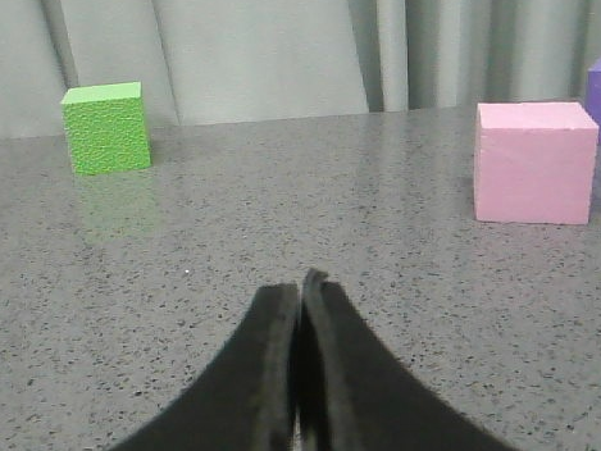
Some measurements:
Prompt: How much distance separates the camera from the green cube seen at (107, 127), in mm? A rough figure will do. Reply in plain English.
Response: The green cube seen at (107, 127) has a depth from the camera of 494mm.

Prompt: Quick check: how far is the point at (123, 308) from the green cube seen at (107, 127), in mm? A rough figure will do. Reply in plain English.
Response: The distance from the point at (123, 308) to the green cube seen at (107, 127) is 224mm.

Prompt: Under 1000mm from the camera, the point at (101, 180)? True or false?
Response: true

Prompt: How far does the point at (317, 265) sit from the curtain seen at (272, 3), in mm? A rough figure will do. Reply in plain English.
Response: The curtain seen at (272, 3) and the point at (317, 265) sit about 348mm from each other.

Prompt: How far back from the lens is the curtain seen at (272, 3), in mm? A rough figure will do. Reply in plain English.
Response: In this image, the depth of the curtain seen at (272, 3) is roughly 596mm.

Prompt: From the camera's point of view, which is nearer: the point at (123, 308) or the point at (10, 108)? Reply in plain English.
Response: Comparing the point at (123, 308) and the point at (10, 108), the smaller distance from the camera belongs to the point at (123, 308).

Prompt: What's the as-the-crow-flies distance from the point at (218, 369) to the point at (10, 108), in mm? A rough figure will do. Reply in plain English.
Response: The estimated distance from the point at (10, 108) to the point at (218, 369) is 609mm.

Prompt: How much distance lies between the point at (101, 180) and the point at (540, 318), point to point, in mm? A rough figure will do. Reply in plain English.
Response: In the real scene, the point at (101, 180) and the point at (540, 318) are separated by 345mm, point to point.

